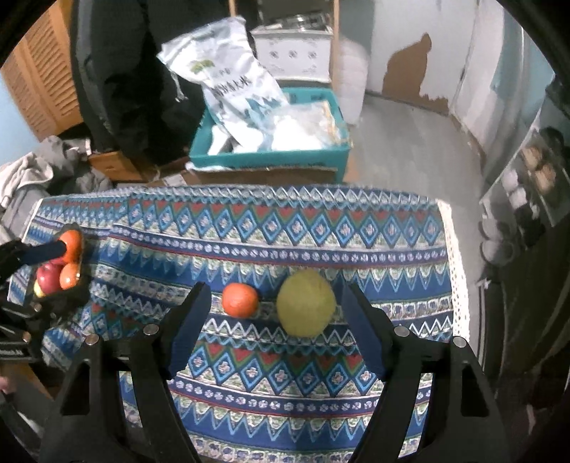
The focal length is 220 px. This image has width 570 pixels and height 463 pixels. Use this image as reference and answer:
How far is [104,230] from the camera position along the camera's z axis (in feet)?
1.157

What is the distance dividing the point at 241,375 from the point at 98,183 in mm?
1093

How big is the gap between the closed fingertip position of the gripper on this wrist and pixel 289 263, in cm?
17.3

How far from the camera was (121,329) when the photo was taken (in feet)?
0.815

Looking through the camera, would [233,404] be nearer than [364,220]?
Yes

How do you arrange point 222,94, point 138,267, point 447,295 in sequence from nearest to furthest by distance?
point 447,295 < point 138,267 < point 222,94

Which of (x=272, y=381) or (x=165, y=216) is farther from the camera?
(x=165, y=216)

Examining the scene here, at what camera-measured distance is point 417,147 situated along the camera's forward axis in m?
0.916

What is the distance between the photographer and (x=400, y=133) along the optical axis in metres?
0.975

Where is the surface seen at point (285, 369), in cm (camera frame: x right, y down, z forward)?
(1.2, 17.2, 23.3)

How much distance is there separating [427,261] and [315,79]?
1.853 ft

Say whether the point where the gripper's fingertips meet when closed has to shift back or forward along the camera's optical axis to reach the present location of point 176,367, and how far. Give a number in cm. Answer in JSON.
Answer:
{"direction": "back", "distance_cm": 6.6}

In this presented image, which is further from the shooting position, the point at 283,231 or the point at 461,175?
the point at 461,175

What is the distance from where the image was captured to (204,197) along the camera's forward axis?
34.1 centimetres

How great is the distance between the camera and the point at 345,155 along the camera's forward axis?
42.5 centimetres

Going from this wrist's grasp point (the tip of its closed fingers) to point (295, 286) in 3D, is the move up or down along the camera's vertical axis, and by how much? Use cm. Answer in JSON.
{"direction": "down", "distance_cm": 2.3}

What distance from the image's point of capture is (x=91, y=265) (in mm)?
303

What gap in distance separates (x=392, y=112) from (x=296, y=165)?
1107mm

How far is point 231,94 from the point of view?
41.1 cm

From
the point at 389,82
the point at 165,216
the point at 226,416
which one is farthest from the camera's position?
the point at 389,82

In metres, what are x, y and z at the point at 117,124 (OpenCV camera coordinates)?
(-0.435, -0.292, 0.434)

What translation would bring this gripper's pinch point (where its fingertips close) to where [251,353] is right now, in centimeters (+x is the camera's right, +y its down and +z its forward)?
(-3.1, 12.0, 11.7)

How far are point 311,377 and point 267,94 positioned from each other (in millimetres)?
598

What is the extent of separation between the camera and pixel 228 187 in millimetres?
355

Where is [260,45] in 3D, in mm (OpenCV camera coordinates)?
(-42, -510, 448)

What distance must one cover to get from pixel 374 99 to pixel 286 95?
1002 millimetres

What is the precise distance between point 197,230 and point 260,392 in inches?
9.82
